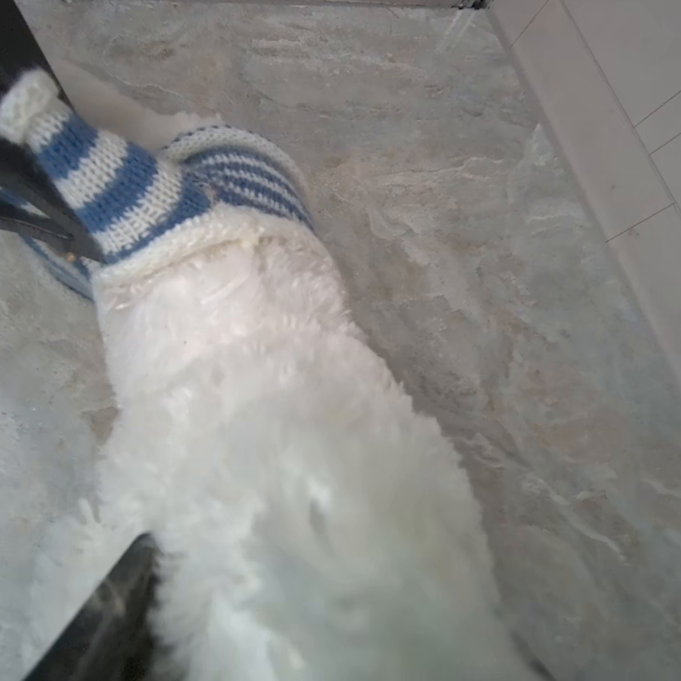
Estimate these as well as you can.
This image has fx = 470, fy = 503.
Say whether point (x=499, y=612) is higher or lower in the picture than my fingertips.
Lower.
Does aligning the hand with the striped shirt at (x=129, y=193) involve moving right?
No.
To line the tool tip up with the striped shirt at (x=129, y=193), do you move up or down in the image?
Up.
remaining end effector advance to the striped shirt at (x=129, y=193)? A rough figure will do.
6 centimeters.
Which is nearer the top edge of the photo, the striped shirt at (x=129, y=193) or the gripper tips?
The striped shirt at (x=129, y=193).
